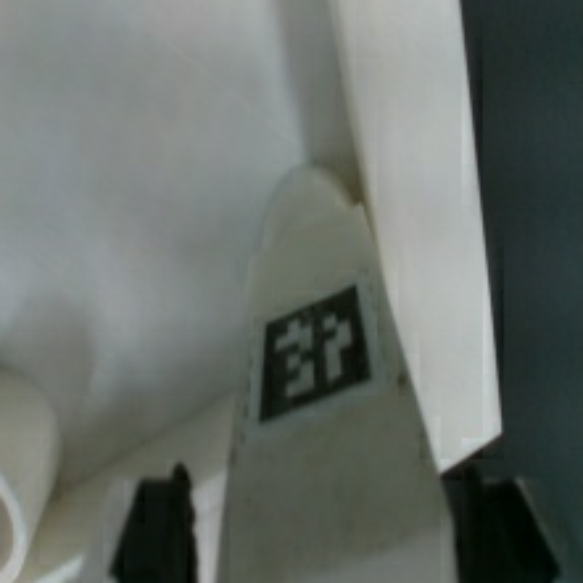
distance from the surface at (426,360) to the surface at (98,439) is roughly 4.7 in
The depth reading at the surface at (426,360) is 4.8 in.
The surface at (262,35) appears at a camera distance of 4.9 in.
